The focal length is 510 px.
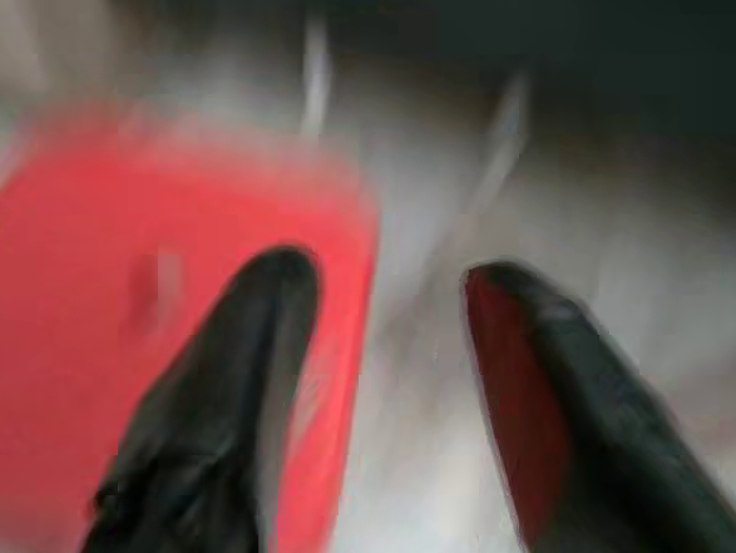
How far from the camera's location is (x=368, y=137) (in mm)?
931

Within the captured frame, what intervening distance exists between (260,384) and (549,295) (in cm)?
4.2

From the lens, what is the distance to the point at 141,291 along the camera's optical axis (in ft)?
0.944

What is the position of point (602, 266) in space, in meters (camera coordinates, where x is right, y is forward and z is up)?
(0.398, 0.862, 0.017)

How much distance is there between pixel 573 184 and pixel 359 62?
0.460m

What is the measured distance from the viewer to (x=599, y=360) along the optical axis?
0.204 ft

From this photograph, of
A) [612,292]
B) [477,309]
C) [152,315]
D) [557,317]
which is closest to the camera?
[557,317]

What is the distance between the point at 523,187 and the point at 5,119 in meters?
0.925

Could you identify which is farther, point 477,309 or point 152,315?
point 152,315

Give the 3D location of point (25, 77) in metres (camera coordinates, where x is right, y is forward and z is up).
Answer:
(-0.589, 0.846, 0.343)

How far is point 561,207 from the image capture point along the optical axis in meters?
0.910

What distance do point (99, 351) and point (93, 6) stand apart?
883 millimetres

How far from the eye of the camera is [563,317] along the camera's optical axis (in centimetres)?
6.8

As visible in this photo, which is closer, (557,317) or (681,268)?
(557,317)

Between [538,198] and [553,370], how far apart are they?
2.981 ft

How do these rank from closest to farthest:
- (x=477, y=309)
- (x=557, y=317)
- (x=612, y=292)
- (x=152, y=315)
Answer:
(x=557, y=317) < (x=477, y=309) < (x=152, y=315) < (x=612, y=292)

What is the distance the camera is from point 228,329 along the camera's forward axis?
0.067 meters

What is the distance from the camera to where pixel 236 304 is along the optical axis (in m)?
0.071

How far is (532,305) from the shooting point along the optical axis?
0.072 metres

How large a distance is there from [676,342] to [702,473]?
0.886 metres

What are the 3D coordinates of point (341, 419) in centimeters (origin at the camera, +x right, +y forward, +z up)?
(-1.5, 28.9, -8.2)

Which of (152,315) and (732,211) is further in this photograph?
(732,211)

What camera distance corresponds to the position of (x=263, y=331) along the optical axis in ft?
0.219
